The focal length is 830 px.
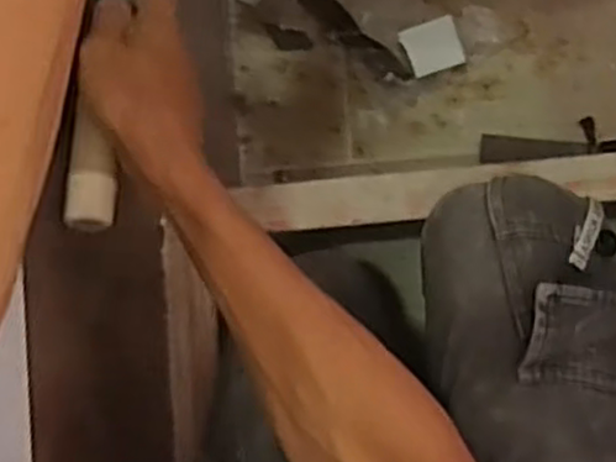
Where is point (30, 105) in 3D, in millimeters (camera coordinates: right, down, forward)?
(-78, -38, 279)

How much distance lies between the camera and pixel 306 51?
0.840 metres

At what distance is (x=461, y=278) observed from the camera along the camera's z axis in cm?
50.0

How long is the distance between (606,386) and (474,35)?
426 millimetres

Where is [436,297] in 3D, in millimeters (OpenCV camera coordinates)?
(83, 42, 524)

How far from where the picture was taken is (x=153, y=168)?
490 mm

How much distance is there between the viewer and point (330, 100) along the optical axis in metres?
0.836

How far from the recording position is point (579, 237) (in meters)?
0.492

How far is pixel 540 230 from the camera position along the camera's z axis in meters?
0.486

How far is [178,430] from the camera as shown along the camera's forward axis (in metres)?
0.654

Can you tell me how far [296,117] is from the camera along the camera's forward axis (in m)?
0.838

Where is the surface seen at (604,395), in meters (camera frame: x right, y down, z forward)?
(0.172, 0.097, 0.460)

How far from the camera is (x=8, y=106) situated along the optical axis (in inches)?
10.74

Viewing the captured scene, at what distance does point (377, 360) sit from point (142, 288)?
8.76 inches

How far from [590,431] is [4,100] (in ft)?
1.121
